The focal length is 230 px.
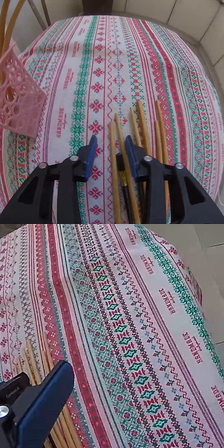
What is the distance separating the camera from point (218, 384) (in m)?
0.23

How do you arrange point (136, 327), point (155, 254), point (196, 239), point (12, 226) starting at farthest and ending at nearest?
point (12, 226), point (196, 239), point (155, 254), point (136, 327)

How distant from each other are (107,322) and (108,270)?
86 millimetres

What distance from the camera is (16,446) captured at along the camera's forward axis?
0.07 m

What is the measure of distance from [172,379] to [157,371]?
0.061ft

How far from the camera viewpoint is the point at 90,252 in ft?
1.17

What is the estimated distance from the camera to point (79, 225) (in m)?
0.41

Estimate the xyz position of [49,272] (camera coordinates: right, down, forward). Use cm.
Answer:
(-11.0, -10.3, 37.2)

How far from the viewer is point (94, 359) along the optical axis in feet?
0.96

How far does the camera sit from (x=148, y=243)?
1.142 ft

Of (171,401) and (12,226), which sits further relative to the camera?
(12,226)

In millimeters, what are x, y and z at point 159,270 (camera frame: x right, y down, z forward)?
(66, -93, 312)

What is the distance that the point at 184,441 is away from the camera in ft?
0.71

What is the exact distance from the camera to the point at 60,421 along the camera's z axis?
27.4 cm

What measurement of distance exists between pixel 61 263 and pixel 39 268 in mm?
48

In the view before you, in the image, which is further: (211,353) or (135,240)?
(135,240)

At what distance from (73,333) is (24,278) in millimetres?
162

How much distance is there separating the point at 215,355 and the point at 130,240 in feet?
0.74

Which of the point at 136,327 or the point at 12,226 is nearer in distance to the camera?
the point at 136,327

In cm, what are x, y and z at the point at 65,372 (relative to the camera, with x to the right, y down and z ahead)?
(-2.3, 1.8, 10.9)

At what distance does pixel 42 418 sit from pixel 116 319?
0.23 metres

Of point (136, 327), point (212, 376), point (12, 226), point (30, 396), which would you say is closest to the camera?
point (30, 396)

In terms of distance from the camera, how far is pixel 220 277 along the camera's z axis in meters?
0.56
